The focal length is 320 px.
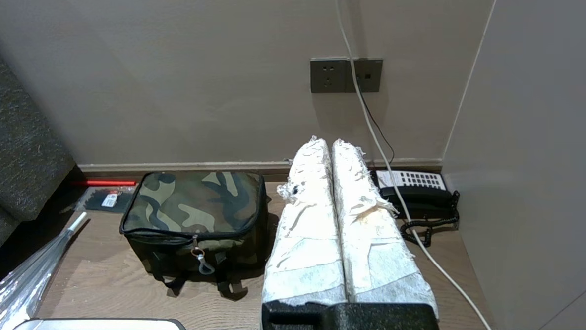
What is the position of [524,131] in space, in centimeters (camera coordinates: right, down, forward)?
(42.8, -6.2, 57.7)

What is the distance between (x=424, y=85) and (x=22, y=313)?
1113 mm

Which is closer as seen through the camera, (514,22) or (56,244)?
(514,22)

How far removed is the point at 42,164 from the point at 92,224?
213mm

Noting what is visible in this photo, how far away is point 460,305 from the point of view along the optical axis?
714 millimetres

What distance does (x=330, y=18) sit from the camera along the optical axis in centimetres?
71.3

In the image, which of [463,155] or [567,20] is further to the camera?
[463,155]

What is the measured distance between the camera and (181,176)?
2.711 ft

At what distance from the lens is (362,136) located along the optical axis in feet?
3.037

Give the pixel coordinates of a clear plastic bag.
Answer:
(23,283)

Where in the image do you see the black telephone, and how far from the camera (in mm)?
(417, 191), 876 mm

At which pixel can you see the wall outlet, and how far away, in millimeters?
(346, 75), 796 millimeters

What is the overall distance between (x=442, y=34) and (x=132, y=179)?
3.286 ft

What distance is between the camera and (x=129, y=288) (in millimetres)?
806

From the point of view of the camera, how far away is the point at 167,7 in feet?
2.337

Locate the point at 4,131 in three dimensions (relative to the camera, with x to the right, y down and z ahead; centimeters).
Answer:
(-69.0, -7.9, 78.0)

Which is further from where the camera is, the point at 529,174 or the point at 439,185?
the point at 439,185

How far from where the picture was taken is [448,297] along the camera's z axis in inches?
28.77

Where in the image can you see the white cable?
(380,149)

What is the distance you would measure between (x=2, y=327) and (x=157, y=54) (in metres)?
0.708

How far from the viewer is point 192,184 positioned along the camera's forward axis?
0.806m
